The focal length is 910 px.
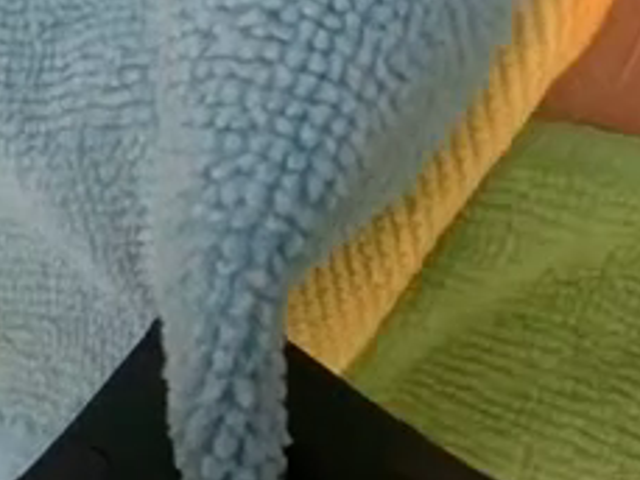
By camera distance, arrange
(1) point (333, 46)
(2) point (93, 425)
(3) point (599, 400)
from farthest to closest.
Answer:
(3) point (599, 400)
(1) point (333, 46)
(2) point (93, 425)

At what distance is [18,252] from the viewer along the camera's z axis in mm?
130

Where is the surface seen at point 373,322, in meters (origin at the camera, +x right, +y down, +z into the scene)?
(0.006, 0.011, 0.125)

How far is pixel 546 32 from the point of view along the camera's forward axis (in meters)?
0.121

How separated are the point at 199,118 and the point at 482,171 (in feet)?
0.141

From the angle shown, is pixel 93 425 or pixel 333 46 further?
pixel 333 46

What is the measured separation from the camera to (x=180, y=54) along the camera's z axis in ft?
0.328

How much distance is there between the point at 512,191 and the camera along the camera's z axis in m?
0.127

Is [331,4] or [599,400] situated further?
[599,400]

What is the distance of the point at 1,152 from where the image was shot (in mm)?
127

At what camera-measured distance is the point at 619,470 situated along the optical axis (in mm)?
135

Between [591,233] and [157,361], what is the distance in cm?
6.5

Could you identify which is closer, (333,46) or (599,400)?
(333,46)

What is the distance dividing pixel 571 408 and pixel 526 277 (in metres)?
0.019

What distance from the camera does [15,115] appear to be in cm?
12.6

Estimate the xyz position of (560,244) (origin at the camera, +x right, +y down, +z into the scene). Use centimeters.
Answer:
(3.0, 0.0, 12.9)

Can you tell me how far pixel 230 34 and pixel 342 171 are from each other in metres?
0.019

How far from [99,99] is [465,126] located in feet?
0.160

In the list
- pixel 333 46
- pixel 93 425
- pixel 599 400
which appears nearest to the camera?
pixel 93 425

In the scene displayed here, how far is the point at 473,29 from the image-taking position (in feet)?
0.372

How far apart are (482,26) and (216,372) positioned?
0.056 m

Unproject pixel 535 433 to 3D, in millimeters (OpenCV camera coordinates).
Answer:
(28, 26, 134)

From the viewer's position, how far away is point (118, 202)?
124 mm
